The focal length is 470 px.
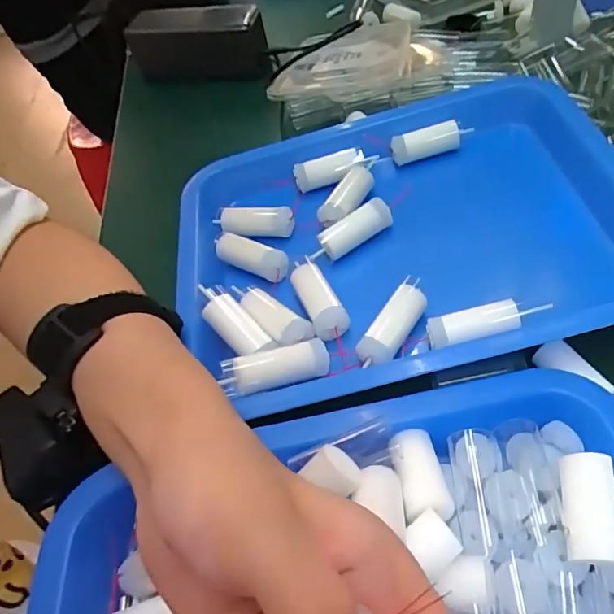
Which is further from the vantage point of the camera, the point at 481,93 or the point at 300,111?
the point at 300,111

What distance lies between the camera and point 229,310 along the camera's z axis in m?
0.280

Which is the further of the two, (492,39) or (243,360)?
(492,39)

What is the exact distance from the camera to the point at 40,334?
0.803 feet

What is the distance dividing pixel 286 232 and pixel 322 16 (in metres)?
0.401

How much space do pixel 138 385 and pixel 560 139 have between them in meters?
0.309

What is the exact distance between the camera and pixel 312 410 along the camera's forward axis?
0.228 metres

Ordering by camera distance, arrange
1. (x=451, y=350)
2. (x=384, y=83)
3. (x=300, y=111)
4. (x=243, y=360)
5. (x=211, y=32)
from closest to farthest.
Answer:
(x=451, y=350) → (x=243, y=360) → (x=384, y=83) → (x=300, y=111) → (x=211, y=32)

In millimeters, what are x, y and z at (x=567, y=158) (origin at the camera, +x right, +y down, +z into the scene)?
(180, -102, 310)

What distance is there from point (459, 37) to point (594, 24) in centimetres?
13.8

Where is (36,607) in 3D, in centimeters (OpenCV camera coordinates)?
(-11.1, 12.6, 20.9)

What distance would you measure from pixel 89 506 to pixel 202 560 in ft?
0.404

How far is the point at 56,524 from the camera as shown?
222 mm

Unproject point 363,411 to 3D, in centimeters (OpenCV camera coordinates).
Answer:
(2.8, 5.1, 22.2)

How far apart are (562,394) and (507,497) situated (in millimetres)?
55

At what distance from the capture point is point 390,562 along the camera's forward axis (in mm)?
126

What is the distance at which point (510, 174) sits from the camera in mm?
343

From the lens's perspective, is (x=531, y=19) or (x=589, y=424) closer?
(x=589, y=424)

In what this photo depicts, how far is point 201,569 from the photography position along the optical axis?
0.127m

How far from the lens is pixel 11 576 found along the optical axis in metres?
0.321

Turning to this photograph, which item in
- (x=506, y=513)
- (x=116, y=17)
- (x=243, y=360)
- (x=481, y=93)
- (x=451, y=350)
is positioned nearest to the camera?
(x=506, y=513)

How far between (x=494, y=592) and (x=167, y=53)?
546 millimetres

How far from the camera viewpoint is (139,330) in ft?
0.781
